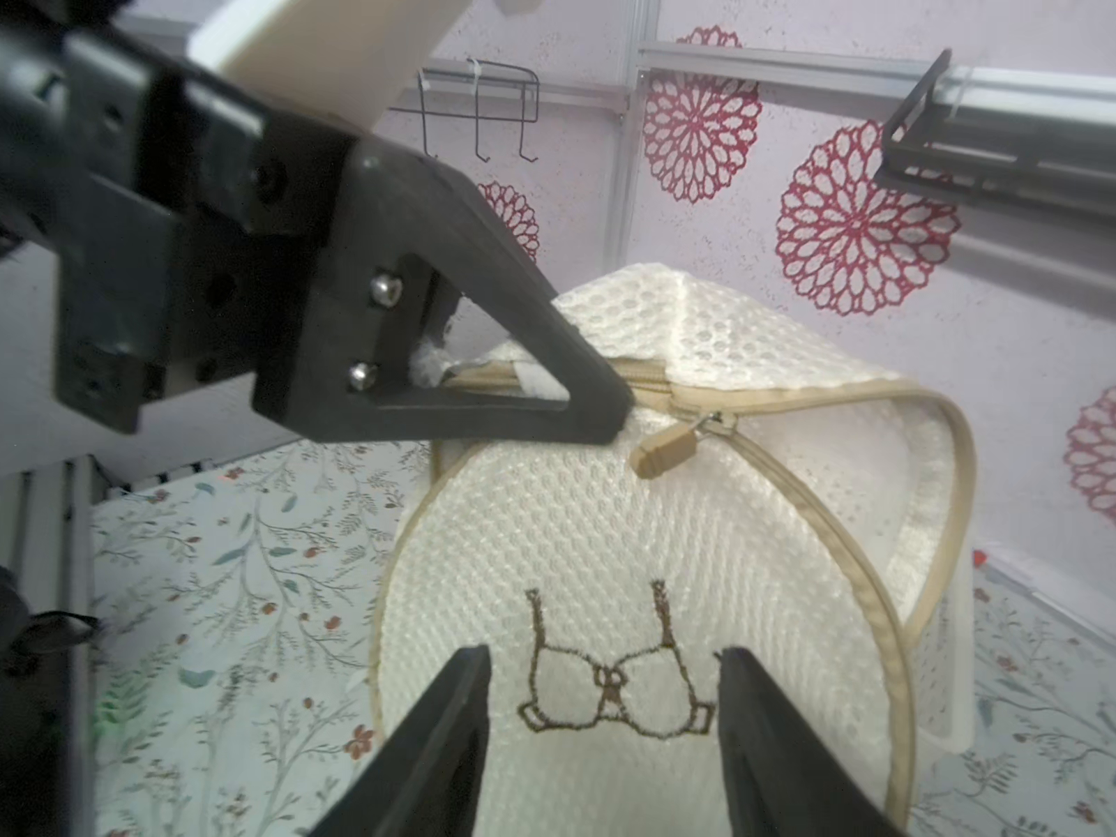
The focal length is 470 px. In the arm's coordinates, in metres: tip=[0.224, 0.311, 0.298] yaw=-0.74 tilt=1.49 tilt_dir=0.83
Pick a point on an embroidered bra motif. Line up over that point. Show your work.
Embroidered bra motif: at (614, 672)
Going straight down, the gripper lands: below the picture
Gap right in the picture ≈ 0.006 m
Gap up in the picture ≈ 0.023 m
Picture right, in the arm's axes = (cos(yaw), sin(yaw)) = (cos(-0.74), sin(-0.74)) = (0.738, -0.674)
Picture up, in the arm's axes = (-sin(yaw), cos(yaw)) = (0.674, 0.738)
Move = gap right × picture right + gap up × picture up = 0.006 × (0.738, -0.674) + 0.023 × (0.674, 0.738) = (0.020, 0.013) m
Target = tip + move = (0.224, 0.311) + (0.020, 0.013) = (0.244, 0.324) m
Length of the move = √(0.020² + 0.013²) = 0.024 m
Lined up before the move (within 0.02 m)? 0.024 ≥ 0.02, so no
